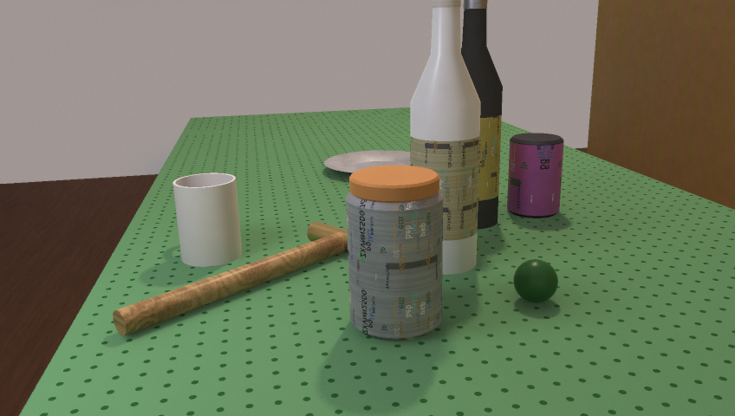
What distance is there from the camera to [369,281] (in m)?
0.545

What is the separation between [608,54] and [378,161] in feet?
14.767

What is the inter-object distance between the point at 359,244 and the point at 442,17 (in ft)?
0.867

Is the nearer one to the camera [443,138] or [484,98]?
[443,138]

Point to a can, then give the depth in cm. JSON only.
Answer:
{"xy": [535, 174], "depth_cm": 87.1}

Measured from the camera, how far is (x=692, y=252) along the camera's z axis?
2.464 feet

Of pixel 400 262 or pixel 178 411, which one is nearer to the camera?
pixel 178 411

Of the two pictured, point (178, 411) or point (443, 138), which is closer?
point (178, 411)

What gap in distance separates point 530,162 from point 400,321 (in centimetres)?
40.8

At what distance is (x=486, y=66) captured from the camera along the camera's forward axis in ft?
2.643

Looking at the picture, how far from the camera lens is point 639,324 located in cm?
58.0

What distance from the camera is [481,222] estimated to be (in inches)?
33.47

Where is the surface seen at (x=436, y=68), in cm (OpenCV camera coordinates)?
(7.2, -14.6, 65.9)

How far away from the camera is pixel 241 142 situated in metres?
1.514

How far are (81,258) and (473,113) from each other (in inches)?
125.43

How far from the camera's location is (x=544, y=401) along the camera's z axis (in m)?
0.467

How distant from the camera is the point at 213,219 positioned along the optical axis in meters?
0.730

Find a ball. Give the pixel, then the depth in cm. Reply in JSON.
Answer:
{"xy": [536, 281], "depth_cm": 60.7}

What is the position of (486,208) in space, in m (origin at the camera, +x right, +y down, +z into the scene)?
(0.160, 0.001, 0.847)
